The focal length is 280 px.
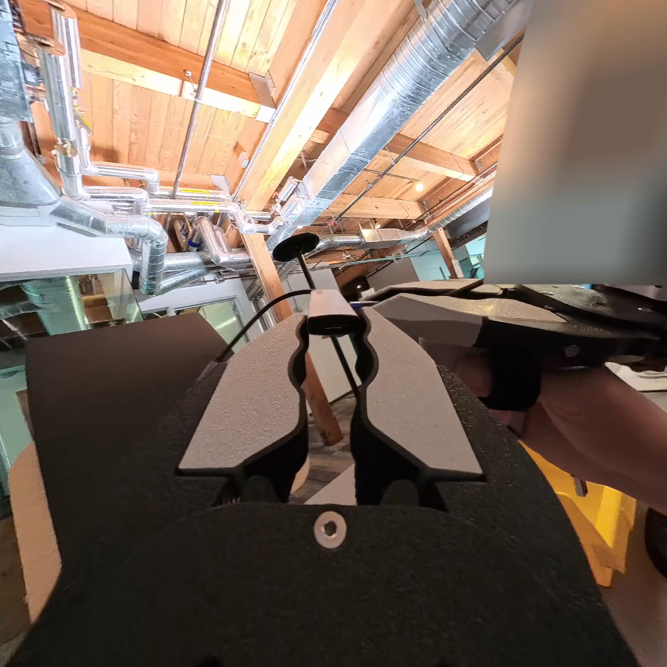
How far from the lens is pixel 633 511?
305mm

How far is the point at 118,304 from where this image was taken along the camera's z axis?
3268 mm

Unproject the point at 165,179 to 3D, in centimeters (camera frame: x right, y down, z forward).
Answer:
(-180.0, -164.7, 299.2)

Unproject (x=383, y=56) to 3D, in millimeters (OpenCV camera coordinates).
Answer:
(480, -2668, 2692)

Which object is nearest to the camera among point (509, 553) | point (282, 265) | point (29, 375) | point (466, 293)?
point (509, 553)

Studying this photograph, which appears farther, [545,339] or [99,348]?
[99,348]

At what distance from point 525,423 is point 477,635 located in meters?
0.16

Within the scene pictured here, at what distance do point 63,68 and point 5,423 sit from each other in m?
6.24

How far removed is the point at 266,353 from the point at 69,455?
440 millimetres

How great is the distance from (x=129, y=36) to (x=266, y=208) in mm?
1806

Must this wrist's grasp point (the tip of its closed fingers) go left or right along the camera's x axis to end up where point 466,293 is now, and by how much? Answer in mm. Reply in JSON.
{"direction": "right", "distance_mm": 80}

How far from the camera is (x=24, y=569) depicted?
29.4 cm

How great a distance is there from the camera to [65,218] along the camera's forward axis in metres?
2.20

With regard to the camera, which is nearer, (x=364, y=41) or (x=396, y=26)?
(x=364, y=41)

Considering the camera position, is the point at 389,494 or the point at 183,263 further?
the point at 183,263

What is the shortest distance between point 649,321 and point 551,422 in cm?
6.6

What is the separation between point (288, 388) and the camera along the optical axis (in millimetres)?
84

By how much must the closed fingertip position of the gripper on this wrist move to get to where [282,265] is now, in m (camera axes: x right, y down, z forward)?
(-0.771, -1.027, 4.100)

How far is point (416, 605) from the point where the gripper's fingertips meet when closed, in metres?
0.11

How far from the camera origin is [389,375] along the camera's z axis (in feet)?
0.29

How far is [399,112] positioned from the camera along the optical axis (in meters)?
2.25

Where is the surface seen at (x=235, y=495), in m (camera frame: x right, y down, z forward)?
(-0.022, 0.037, 0.064)

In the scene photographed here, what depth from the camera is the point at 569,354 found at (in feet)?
0.40

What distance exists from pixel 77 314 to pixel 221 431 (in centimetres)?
529.4

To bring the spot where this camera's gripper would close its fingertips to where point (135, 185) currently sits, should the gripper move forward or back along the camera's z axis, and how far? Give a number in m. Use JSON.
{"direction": "forward", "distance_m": 2.633}

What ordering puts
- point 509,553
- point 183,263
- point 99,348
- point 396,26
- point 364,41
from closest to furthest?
point 509,553 < point 99,348 < point 364,41 < point 396,26 < point 183,263

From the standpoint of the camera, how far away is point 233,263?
3.45 m
